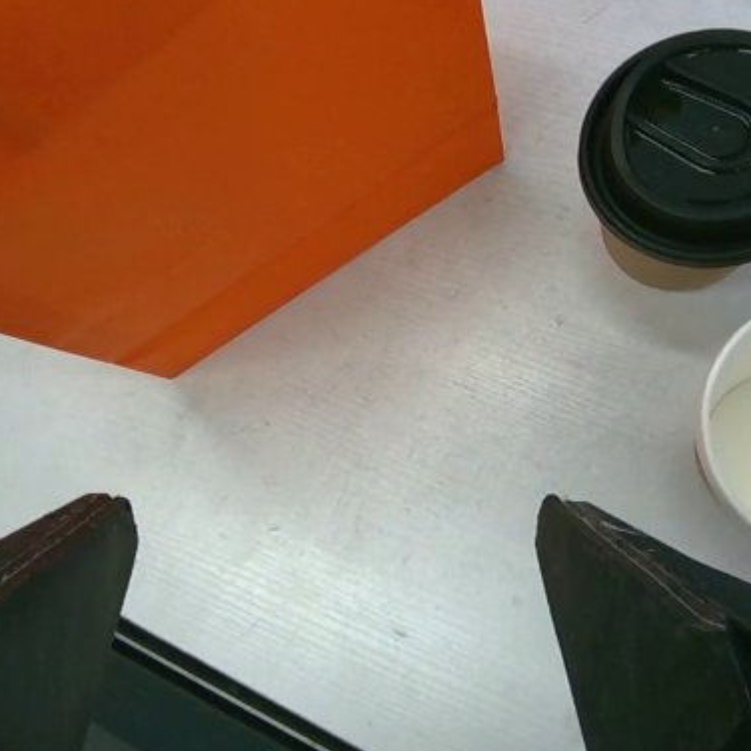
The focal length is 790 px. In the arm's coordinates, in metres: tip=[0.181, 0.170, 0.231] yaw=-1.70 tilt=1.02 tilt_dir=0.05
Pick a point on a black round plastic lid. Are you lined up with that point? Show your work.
Black round plastic lid: pixel (714, 138)
Going straight down, the gripper lands at: (458, 475)
Gap right in the image ≈ 0.099 m
Gap up in the image ≈ 0.115 m
Image right, in the arm's axes = (cos(yaw), sin(yaw)) = (cos(-1.70), sin(-1.70)) = (-0.129, -0.992)
Image up, in the arm's axes = (-sin(yaw), cos(yaw)) = (0.992, -0.129)
Move = gap right · image right + gap up · image up = 0.099 · (-0.129, -0.992) + 0.115 · (0.992, -0.129) = (0.101, -0.113) m
Target = tip + move = (0.181, 0.170) + (0.101, -0.113) = (0.282, 0.057) m
Distance to move = √(0.101² + (-0.113)²) = 0.152 m
Lined up (within 0.02 m)? 0.152 ≥ 0.02, so no
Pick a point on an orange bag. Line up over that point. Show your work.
Orange bag: pixel (150, 112)
Going straight down, the gripper lands at: (458, 475)
Gap right in the image ≈ -0.065 m
Gap up in the image ≈ 0.102 m
Image right, in the arm's axes = (cos(yaw), sin(yaw)) = (cos(-1.70), sin(-1.70)) = (-0.129, -0.992)
Image up, in the arm's axes = (-sin(yaw), cos(yaw)) = (0.992, -0.129)
Move = gap right · image right + gap up · image up = -0.065 · (-0.129, -0.992) + 0.102 · (0.992, -0.129) = (0.110, 0.051) m
Target = tip + move = (0.181, 0.170) + (0.110, 0.051) = (0.291, 0.221) m
Distance to move = √(0.110² + 0.051²) = 0.121 m
Already lined up (within 0.02 m)? 0.121 ≥ 0.02, so no
